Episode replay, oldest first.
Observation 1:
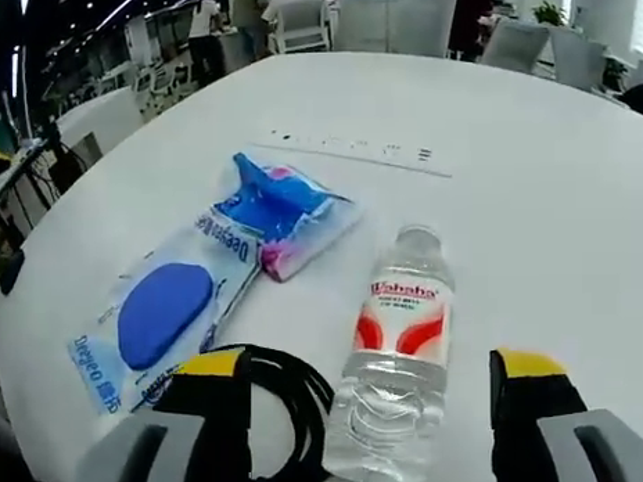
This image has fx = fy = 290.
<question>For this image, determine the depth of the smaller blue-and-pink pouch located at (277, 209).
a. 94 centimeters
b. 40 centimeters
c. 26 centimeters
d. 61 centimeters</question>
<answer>c</answer>
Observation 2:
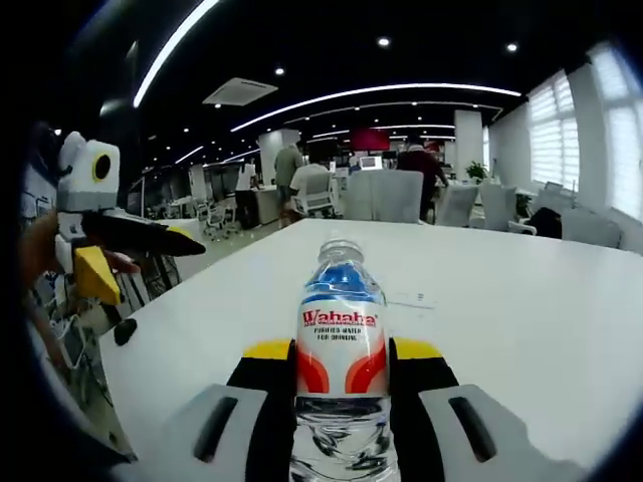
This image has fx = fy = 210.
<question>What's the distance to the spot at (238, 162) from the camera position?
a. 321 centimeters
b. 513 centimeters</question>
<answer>b</answer>
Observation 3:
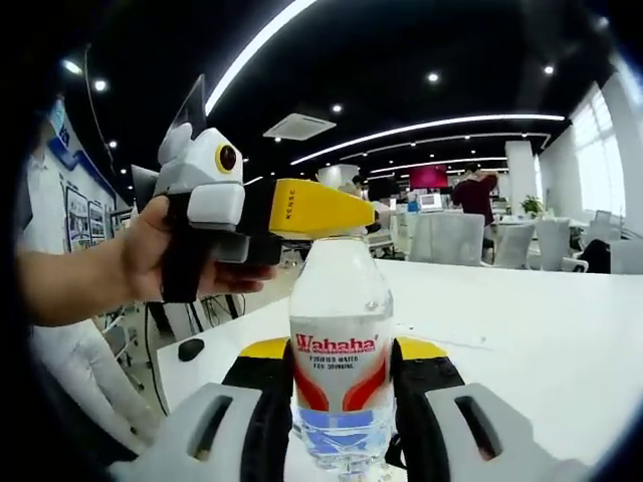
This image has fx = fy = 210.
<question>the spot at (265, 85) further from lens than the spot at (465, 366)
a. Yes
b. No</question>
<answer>a</answer>
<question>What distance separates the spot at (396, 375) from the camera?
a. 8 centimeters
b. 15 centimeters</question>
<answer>a</answer>
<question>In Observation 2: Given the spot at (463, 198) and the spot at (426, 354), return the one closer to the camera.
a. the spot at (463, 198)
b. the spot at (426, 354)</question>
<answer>b</answer>
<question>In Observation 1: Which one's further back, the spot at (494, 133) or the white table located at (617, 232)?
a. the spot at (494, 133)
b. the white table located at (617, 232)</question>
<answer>a</answer>
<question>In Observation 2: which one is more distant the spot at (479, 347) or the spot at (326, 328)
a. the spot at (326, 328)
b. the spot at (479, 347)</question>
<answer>b</answer>
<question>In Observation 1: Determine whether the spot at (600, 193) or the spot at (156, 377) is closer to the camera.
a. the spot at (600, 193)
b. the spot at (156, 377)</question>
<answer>b</answer>
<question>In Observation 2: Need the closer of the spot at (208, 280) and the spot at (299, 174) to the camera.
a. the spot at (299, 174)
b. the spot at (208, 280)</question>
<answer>b</answer>
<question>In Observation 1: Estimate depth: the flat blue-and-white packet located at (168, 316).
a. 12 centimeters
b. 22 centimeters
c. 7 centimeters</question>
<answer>b</answer>
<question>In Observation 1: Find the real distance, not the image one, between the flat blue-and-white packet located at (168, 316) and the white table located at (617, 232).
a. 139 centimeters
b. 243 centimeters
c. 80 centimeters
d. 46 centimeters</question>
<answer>d</answer>
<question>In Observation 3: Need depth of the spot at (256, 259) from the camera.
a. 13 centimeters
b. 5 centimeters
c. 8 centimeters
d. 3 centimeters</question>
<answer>a</answer>
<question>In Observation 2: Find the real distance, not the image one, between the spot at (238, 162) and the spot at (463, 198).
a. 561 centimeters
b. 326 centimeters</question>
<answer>a</answer>
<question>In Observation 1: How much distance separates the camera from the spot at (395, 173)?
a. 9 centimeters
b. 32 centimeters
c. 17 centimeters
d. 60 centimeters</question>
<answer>b</answer>
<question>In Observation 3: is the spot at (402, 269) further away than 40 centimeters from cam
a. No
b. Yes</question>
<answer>b</answer>
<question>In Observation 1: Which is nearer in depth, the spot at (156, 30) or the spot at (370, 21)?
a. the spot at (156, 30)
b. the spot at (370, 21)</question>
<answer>b</answer>
